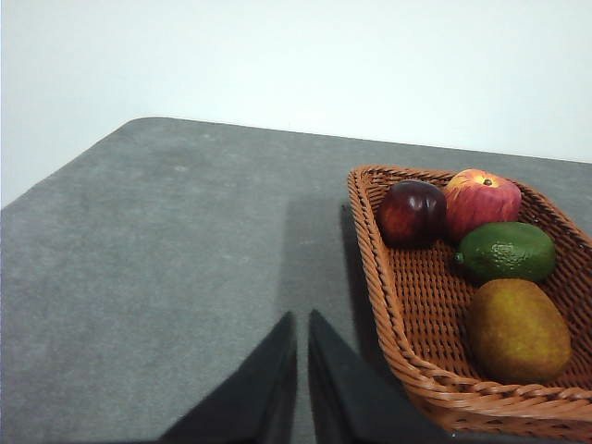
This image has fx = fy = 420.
Query: If the dark plum-coloured fruit at <413, 213> were pulled directly toward the green fruit at <506, 250>, would it move to the right or left in the image?
Result: right
Query: Should a planner that only sees the right half of the picture be able to grasp the dark plum-coloured fruit at <413, 213>?
Result: yes
Query: Leaving out the nearer of the red apple and the yellowish fruit to the camera, is the red apple the one left?
Result: yes
